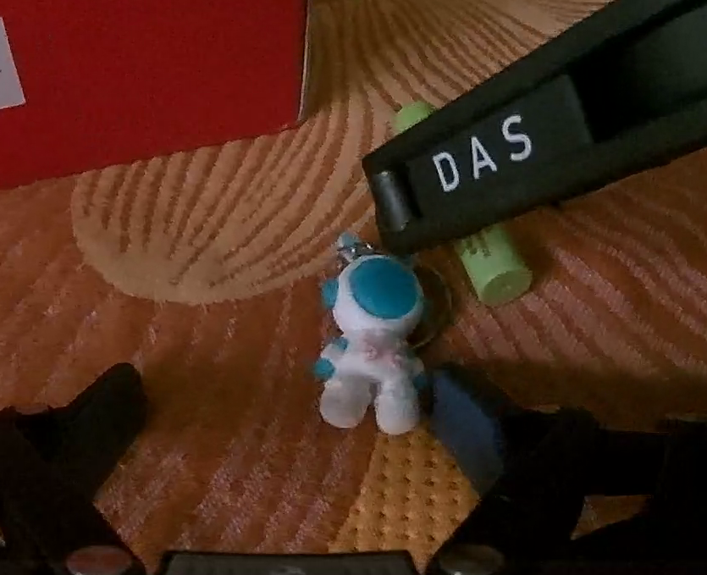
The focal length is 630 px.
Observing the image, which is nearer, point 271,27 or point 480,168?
point 480,168

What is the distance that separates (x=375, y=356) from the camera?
15.5 cm

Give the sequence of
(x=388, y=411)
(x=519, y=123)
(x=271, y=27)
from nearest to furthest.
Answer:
(x=519, y=123)
(x=388, y=411)
(x=271, y=27)

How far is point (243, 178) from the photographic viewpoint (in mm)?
215

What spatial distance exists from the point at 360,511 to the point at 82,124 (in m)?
0.153

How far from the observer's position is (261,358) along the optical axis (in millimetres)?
168

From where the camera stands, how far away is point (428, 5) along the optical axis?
28.9cm

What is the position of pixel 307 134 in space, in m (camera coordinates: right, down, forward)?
(-0.017, -0.056, 0.229)

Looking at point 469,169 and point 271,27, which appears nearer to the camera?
point 469,169

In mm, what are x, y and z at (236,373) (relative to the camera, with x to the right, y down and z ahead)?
(-30, 23, 164)

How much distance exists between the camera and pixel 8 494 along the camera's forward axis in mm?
72

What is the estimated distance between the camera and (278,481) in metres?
0.147

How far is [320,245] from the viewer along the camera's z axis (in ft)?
0.636

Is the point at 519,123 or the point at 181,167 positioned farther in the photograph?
the point at 181,167

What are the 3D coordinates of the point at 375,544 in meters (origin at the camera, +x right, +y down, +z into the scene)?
(0.006, 0.060, 0.140)

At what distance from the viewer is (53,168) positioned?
0.207 meters

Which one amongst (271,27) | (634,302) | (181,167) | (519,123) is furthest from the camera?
(181,167)

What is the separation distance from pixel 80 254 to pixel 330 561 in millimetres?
150

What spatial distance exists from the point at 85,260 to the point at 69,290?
1.2cm

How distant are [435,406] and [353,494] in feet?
0.095

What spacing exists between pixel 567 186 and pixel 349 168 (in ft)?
0.481

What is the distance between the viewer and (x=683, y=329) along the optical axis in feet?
0.549

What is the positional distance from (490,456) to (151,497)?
0.260 ft
